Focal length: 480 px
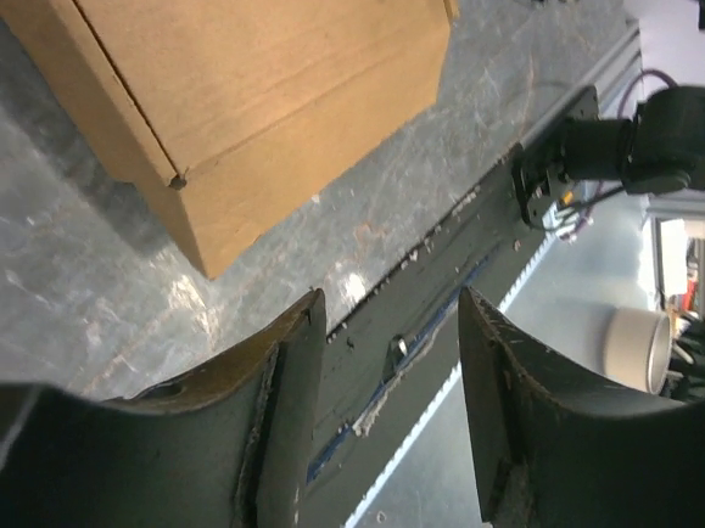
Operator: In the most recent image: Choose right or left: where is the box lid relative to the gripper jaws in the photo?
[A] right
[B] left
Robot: [B]
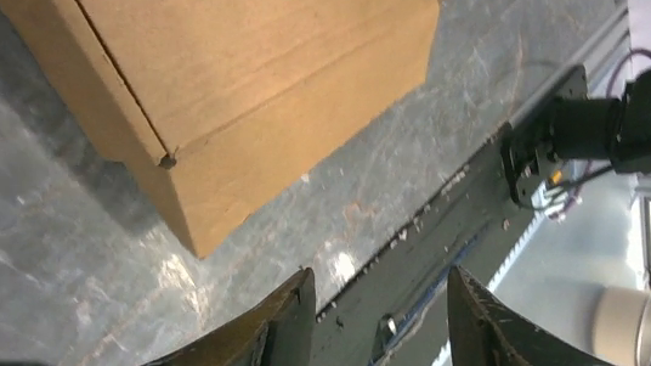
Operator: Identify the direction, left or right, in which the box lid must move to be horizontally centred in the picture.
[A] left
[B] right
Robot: [B]
